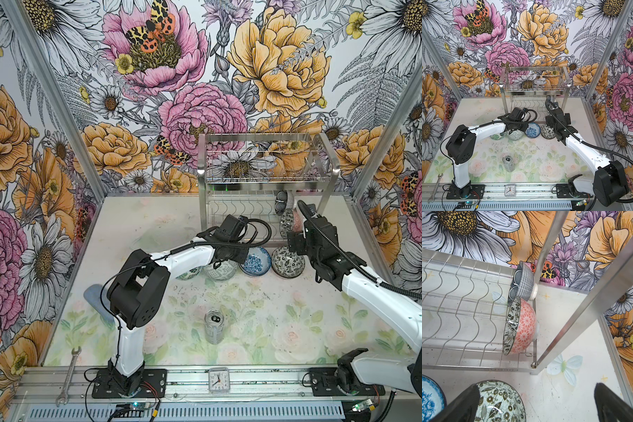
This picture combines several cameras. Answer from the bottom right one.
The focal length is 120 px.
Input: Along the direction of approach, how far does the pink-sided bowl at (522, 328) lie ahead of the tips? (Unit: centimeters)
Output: 11.3 cm
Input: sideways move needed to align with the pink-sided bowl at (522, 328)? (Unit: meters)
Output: left by 0.024 m
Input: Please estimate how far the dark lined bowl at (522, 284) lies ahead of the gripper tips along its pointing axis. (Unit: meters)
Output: 0.215 m
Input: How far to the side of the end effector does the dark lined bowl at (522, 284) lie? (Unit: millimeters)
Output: left by 30 mm
